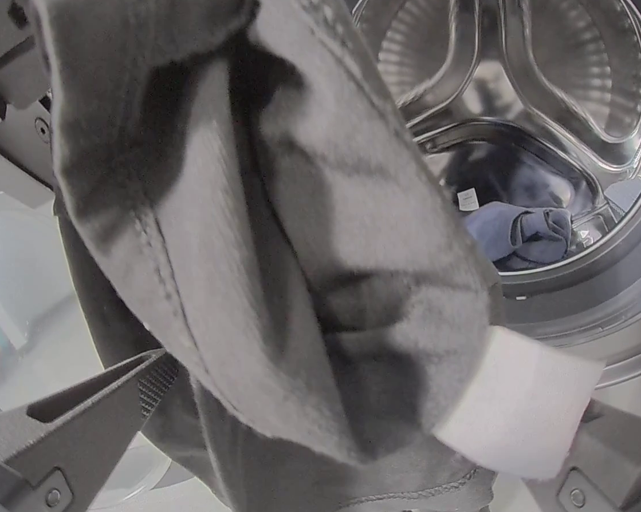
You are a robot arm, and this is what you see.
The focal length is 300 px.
**Question:** I'd like the distance from the camera to the drum at (490, 28). Don't use digits.
**Answer:** Twenty-nine centimetres.

**Question:** I'd like the distance from the camera to the spot at (530, 18). Don't use digits.
**Answer:** Twenty-seven centimetres.

**Question:** depth of the spot at (542, 192)
Don't use digits.
**Answer:** Forty-four centimetres.

**Question:** How far back from the lens is the spot at (528, 64)? Don't use digits.
**Answer:** Thirty centimetres.

**Question:** i need the depth for the spot at (530, 72)
Don't use digits.
**Answer:** Thirty centimetres.

**Question:** camera to the spot at (479, 17) distance pls
Don't use digits.
**Answer:** Twenty-nine centimetres.

